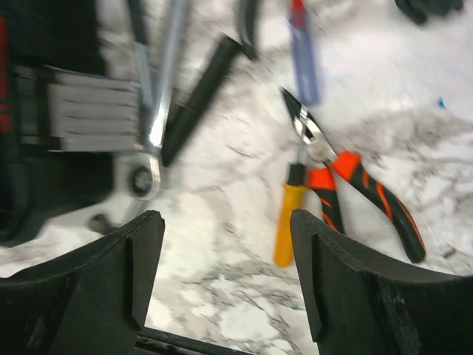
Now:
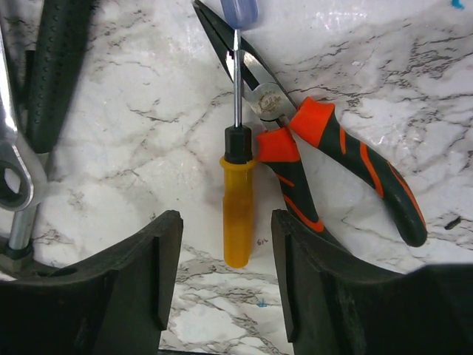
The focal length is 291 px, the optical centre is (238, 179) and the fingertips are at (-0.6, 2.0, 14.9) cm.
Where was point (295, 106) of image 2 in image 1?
[336, 154]
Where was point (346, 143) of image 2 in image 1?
[368, 181]
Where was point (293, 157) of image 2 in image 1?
[331, 187]
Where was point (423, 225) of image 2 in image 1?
[421, 245]
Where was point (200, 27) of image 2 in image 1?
[282, 103]
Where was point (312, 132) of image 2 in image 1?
[345, 171]
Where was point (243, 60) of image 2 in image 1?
[305, 122]
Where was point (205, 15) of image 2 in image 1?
[286, 96]
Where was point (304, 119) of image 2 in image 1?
[340, 162]
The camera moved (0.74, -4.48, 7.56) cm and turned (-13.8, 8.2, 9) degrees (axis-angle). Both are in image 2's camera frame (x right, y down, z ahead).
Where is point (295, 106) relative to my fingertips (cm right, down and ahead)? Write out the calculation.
In image 1: (336, 154)
Lens distortion: small
Corrected for the turn = (336, 154) rotated by (13.8, -8.2, -9) degrees = (285, 70)
Shift in y = 70 - 106 = -36 px
Pixels from centre = 70 - 179 = -109 px
Depth = (focal length × move down - pixels from centre × move ahead) / shift = (291 × (-4.48) - (-109) × 7.56) / (-36) = (-1303.68 - (-824.04)) / (-36) = -479.64 / (-36) = 13.3 cm
Right of the camera = (x - centre x) × depth / focal length = (295 - 238) × 13.3 / 291 = 2.6 cm
Down from the camera = (y - centre y) × depth / focal length = (106 - 179) × 13.3 / 291 = -3.3 cm
From the fingertips = (right, down, depth) - fingertips = (2.6, -3.3, 13.3) - (-0.6, 2.0, 14.9) = (3.2, -5.3, -1.6) cm
Would the fingertips close on that exact spot? no
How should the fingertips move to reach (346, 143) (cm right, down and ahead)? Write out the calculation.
In image 1: (368, 181)
Lens distortion: small
Corrected for the turn = (368, 181) rotated by (13.8, -8.2, -9) degrees = (318, 94)
Shift in y = 94 - 143 = -49 px
Pixels from centre = 94 - 179 = -85 px
Depth = (focal length × move down - pixels from centre × move ahead) / shift = (291 × (-4.48) - (-85) × 7.56) / (-49) = (-1303.68 - (-642.6)) / (-49) = -661.08 / (-49) = 13.5 cm
Right of the camera = (x - centre x) × depth / focal length = (346 - 238) × 13.5 / 291 = 5.0 cm
Down from the camera = (y - centre y) × depth / focal length = (143 - 179) × 13.5 / 291 = -1.7 cm
From the fingertips = (right, down, depth) - fingertips = (5.0, -1.7, 13.5) - (-0.6, 2.0, 14.9) = (5.6, -3.7, -1.4) cm
Would the fingertips close on that exact spot? no
